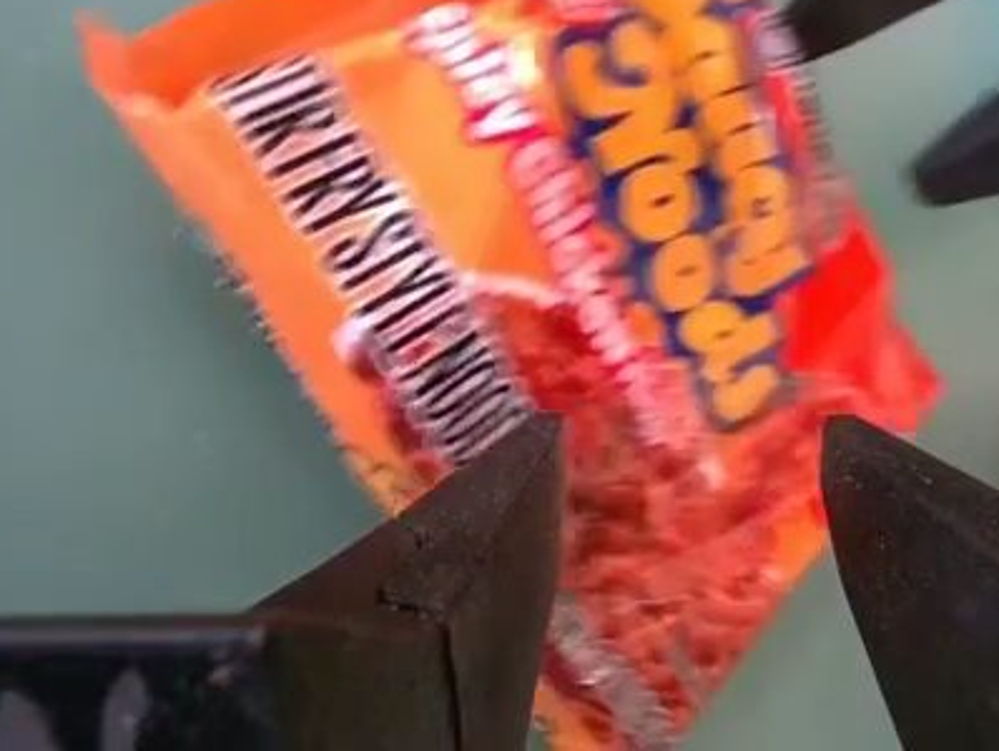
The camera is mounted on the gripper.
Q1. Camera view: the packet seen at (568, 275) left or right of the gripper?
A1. left

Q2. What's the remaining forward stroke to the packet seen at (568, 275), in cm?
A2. Roughly 2.0 cm ahead of the tips.

